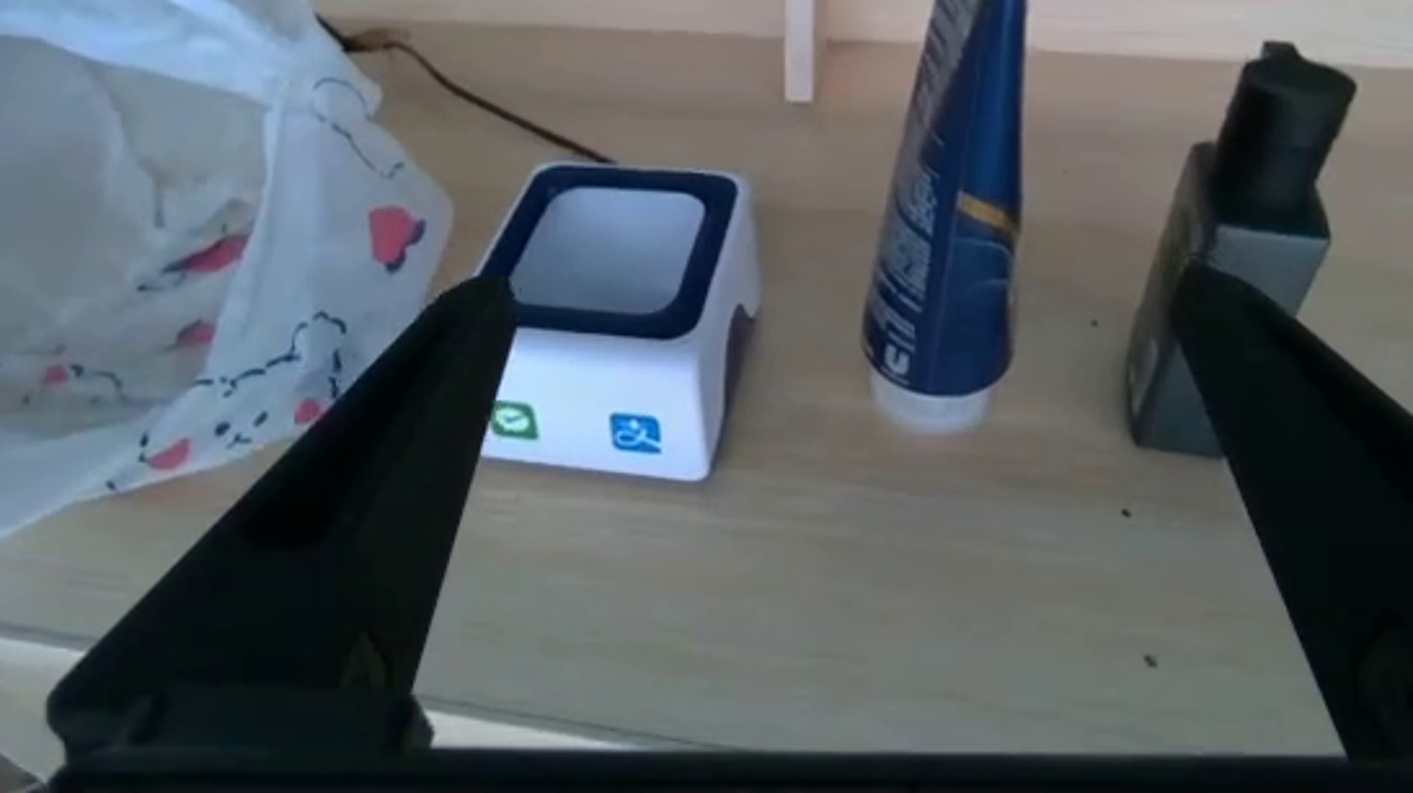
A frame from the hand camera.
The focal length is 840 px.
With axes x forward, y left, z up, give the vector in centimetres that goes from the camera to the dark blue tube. (25.6, -4.6, 1.4)
